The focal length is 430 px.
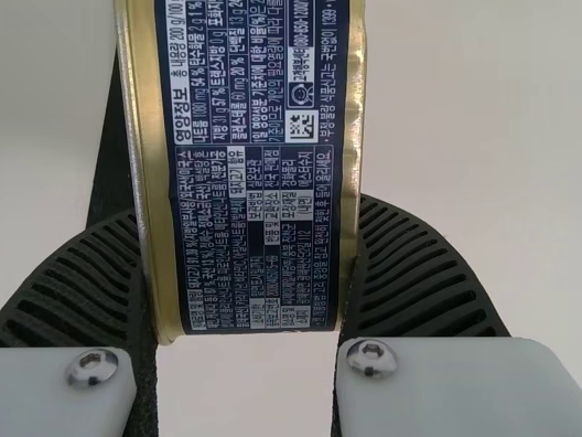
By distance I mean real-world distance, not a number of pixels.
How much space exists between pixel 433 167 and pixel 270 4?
205mm

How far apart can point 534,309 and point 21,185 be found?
0.295 m

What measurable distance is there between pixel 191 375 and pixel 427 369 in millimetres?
178

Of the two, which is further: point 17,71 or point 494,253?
point 494,253

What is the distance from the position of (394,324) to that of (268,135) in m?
0.042

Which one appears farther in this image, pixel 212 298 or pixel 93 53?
pixel 93 53

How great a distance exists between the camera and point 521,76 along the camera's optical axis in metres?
0.284

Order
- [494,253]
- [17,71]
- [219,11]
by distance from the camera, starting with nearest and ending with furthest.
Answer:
[219,11]
[17,71]
[494,253]

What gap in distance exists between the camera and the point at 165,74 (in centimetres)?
7.9

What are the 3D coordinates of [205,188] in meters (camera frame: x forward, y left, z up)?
(0.086, 0.017, 0.006)

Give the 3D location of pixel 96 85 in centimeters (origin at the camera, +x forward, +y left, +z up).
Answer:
(21.7, 10.0, 6.8)

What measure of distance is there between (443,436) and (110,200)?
0.196 metres

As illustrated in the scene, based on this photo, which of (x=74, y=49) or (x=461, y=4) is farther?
(x=461, y=4)

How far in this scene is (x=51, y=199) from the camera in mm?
207

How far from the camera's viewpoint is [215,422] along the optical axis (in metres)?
0.216

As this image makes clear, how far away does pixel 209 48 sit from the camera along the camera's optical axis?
3.08 inches

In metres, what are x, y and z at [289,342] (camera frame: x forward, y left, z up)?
(0.229, 0.001, -0.065)

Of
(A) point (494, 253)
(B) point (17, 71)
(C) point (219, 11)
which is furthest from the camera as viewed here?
(A) point (494, 253)

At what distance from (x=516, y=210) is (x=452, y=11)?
0.441 ft

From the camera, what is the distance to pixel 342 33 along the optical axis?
0.080 meters

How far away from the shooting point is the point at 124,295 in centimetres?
8.5

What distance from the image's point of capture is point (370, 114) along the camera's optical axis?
0.255m

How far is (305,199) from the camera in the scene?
0.089m
